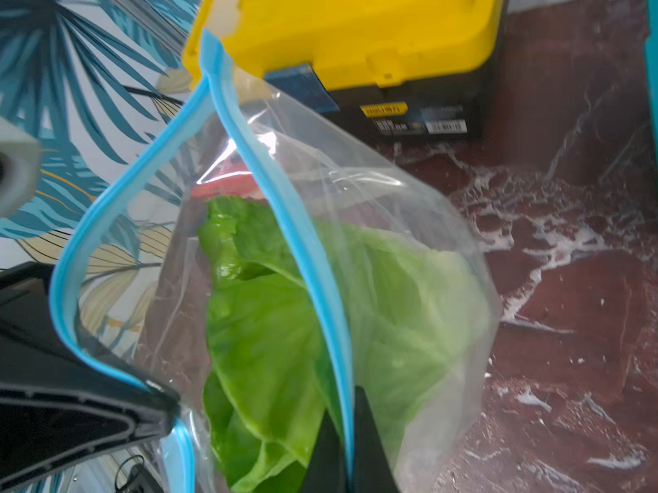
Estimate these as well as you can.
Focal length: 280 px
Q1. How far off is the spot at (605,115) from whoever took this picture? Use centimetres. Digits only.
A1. 25.1

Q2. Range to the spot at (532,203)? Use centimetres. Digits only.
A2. 26.9

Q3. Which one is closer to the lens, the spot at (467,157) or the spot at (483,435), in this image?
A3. spot at (483,435)

